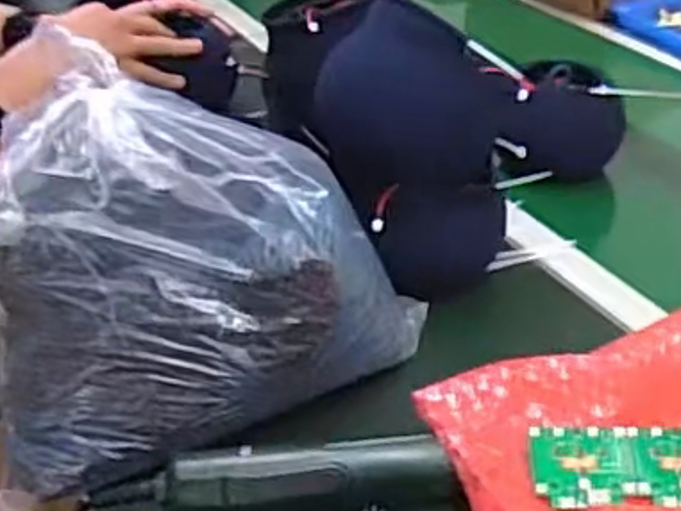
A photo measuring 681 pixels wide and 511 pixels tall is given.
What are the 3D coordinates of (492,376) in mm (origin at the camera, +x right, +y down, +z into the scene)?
(91, 72, 604)

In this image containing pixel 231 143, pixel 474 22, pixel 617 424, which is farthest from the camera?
pixel 474 22

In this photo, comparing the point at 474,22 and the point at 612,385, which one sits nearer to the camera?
the point at 612,385

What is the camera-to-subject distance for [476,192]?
77.9 centimetres

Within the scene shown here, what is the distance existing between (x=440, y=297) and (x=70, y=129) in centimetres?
29.7

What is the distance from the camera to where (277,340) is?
618mm

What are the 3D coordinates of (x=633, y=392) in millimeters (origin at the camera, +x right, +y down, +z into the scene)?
(176, 82, 597)

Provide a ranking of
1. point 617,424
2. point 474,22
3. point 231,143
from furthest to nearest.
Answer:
point 474,22, point 231,143, point 617,424

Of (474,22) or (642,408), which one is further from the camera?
(474,22)

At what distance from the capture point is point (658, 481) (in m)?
0.570

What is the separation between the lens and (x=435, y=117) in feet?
2.450

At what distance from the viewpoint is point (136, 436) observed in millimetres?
620

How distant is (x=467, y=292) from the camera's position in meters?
0.791

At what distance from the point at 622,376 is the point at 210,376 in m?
0.247

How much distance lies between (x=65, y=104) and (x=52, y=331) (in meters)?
0.138

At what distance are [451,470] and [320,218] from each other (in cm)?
17.0

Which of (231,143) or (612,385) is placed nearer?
(612,385)

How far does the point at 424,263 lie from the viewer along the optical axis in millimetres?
771

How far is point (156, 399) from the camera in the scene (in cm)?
61.4

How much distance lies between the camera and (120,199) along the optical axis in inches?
24.46

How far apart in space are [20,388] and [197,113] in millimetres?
204

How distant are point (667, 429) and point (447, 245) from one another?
0.244 metres

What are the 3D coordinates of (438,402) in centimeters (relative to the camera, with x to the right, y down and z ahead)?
(5.7, 8.6, 59.2)
